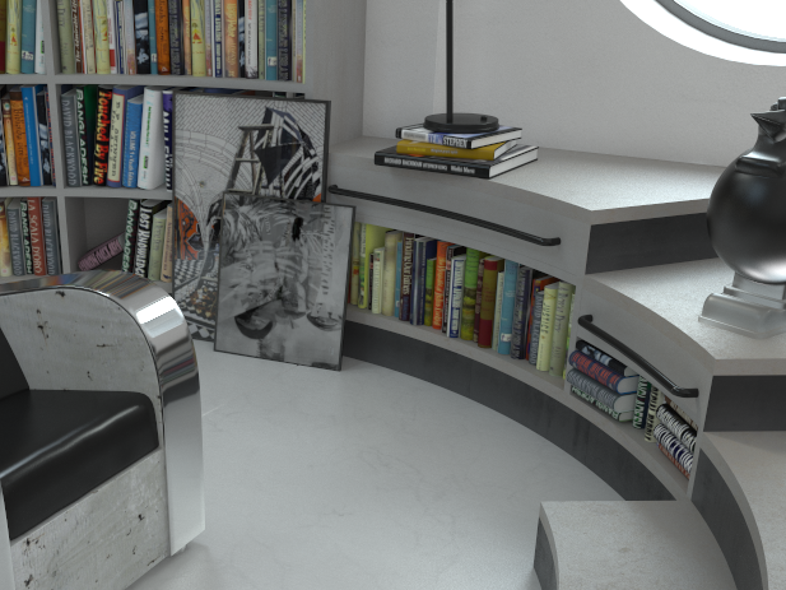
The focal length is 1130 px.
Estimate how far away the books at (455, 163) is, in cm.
354.0
